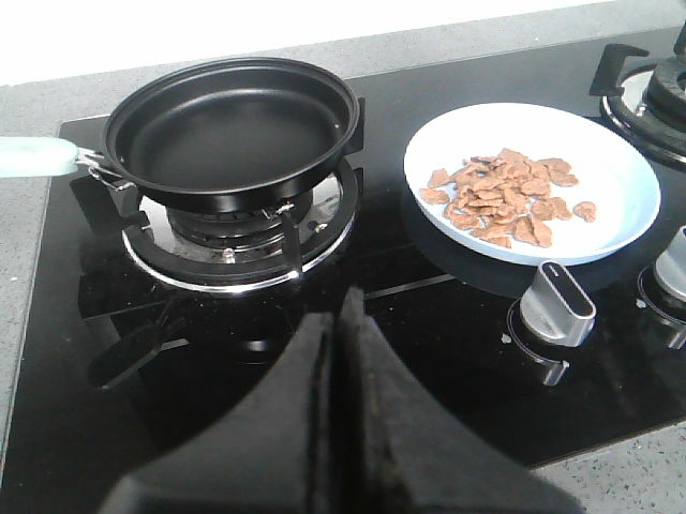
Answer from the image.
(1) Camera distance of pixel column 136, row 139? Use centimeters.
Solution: 35.9 cm
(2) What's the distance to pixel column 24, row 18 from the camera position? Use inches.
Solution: 20.8 in
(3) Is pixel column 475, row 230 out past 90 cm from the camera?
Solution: Nope
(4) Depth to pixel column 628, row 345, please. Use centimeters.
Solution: 31.7 cm
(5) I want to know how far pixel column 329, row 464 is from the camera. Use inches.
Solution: 3.1 in
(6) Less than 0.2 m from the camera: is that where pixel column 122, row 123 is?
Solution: Nope
